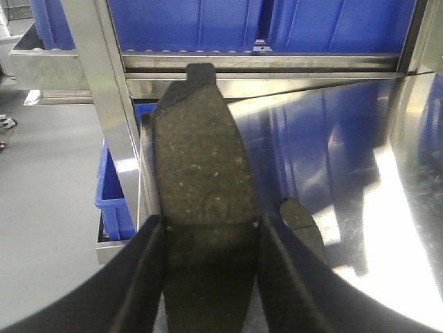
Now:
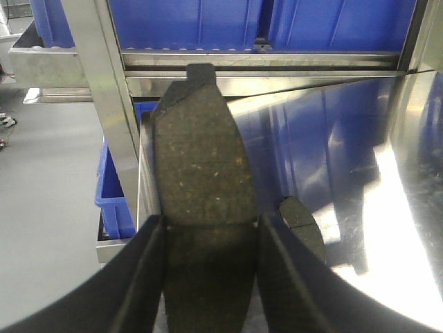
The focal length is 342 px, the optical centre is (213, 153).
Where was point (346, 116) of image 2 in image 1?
[346, 117]
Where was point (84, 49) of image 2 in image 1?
[85, 51]
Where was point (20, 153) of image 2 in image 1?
[20, 155]
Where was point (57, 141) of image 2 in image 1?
[57, 142]
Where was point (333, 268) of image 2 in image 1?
[334, 270]
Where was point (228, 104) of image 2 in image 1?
[228, 105]
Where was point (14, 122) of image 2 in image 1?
[14, 123]
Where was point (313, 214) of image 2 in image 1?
[313, 216]
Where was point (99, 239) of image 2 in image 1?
[99, 241]
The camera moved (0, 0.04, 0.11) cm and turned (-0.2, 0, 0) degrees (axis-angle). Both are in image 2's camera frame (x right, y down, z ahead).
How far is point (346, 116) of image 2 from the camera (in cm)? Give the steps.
Same point in image 1: (346, 117)
Lens distortion: small
Without the rotation = (346, 117) rotated by (0.2, 0, 0) degrees = (346, 116)
Parallax in x = 346 − 346 = 0 px, too small to triangulate
Estimated depth ≈ 60.4 cm
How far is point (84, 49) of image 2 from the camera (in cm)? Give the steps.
Same point in image 1: (85, 51)
Lens distortion: small
Without the rotation = (85, 51) rotated by (0.2, 0, 0) degrees = (85, 50)
Parallax in x = 85 − 84 = 1 px, too small to triangulate
Estimated depth ≈ 56.4 cm
